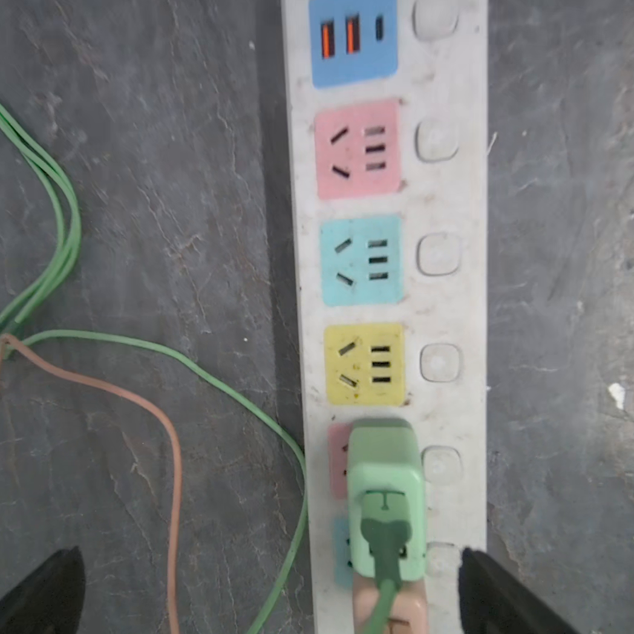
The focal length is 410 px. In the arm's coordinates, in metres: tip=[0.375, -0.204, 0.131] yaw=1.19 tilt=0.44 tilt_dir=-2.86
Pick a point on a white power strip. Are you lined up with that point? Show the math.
White power strip: pixel (382, 31)
Where the gripper would land: (326, 429)
Gap right in the image ~ 0.020 m
Gap up in the image ~ 0.154 m
Image right, in the arm's axes = (cos(yaw), sin(yaw)) = (cos(1.19), sin(1.19)) = (0.372, 0.928)
Image up, in the arm's axes = (-sin(yaw), cos(yaw)) = (-0.928, 0.372)
Move = gap right * image right + gap up * image up = 0.020 * (0.372, 0.928) + 0.154 * (-0.928, 0.372) = (-0.135, 0.076) m
Goal = tip + move = (0.375, -0.204) + (-0.135, 0.076) = (0.240, -0.128) m
Distance to move = sqrt((-0.135)**2 + 0.076**2) = 0.155 m
Lined up (within 0.02 m)? 0.155 >= 0.02, so no
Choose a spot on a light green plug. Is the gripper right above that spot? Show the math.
Light green plug: pixel (382, 440)
Where the gripper would land: (326, 429)
Gap right in the image ~ 0.024 m
Gap up in the image ~ 0.007 m (measured parallel to the ground, though from here the point appears below the landing spot)
Image right, in the arm's axes = (cos(yaw), sin(yaw)) = (cos(1.19), sin(1.19)) = (0.372, 0.928)
Image up, in the arm's axes = (-sin(yaw), cos(yaw)) = (-0.928, 0.372)
Move = gap right * image right + gap up * image up = 0.024 * (0.372, 0.928) + 0.007 * (-0.928, 0.372) = (0.002, 0.025) m
Goal = tip + move = (0.375, -0.204) + (0.002, 0.025) = (0.377, -0.179) m
Distance to move = sqrt(0.002**2 + 0.025**2) = 0.025 m
Lined up (within 0.02 m)? 0.025 >= 0.02, so no
